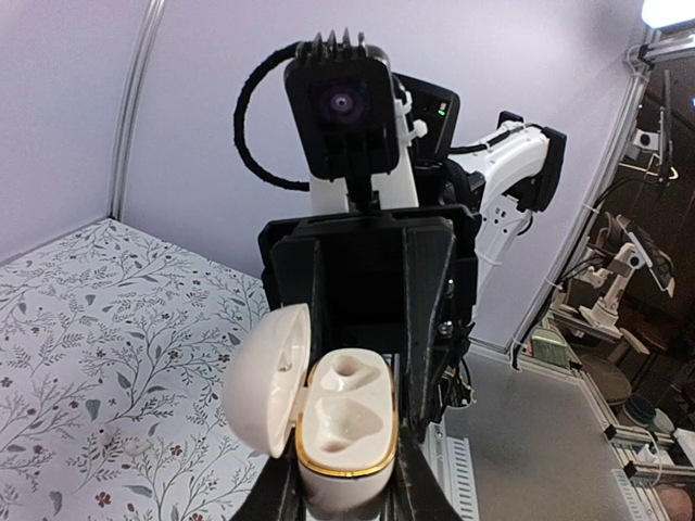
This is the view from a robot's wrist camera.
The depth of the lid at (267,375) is 7 centimeters.
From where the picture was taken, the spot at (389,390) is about 8 centimeters away.
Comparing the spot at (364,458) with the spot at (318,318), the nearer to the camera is the spot at (364,458).
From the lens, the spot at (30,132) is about 47 centimeters away.
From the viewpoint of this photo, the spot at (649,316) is 314 centimeters away.
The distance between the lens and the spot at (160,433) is 35 centimeters.
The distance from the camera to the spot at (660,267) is 52 centimeters.
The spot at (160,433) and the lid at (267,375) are 39 centimeters apart.
